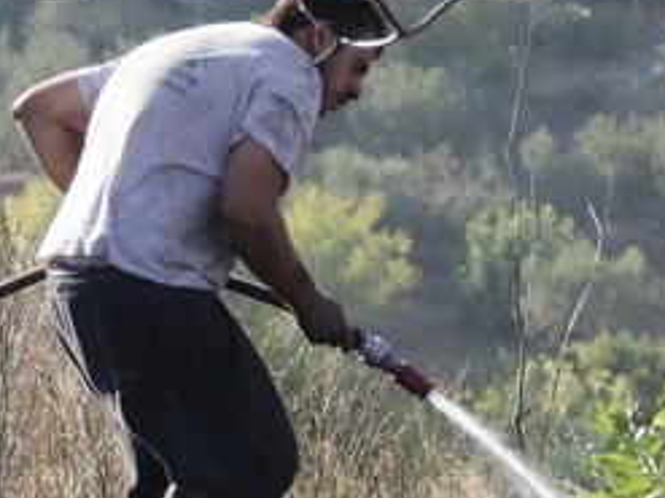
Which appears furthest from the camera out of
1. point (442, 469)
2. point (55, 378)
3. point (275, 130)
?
point (442, 469)

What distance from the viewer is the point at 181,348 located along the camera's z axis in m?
10.8

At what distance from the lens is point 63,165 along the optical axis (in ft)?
39.0

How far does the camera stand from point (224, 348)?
35.7 feet

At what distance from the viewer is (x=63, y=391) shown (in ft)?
52.6

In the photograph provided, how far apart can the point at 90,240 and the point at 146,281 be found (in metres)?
0.16

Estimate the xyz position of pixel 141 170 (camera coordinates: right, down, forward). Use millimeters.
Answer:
(-370, -151, 10808)

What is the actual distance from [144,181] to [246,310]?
13210 mm

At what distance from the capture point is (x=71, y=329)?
11.0m

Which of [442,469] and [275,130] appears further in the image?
[442,469]

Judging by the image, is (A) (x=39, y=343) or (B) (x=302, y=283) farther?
(A) (x=39, y=343)

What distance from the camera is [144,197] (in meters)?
10.8

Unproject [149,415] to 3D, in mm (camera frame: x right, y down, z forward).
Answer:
(-358, 326, 10893)

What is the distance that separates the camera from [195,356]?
35.4 ft

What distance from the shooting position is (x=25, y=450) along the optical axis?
1571cm

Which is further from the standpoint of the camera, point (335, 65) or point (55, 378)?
point (55, 378)

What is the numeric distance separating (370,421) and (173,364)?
8.44 metres

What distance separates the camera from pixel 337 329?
1094cm

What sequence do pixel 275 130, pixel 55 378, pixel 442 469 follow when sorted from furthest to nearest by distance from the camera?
pixel 442 469, pixel 55 378, pixel 275 130

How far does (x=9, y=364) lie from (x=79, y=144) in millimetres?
2084

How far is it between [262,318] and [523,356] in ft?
40.0

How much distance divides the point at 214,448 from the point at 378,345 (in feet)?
1.39

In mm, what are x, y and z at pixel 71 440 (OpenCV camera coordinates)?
(-731, 535, 15606)
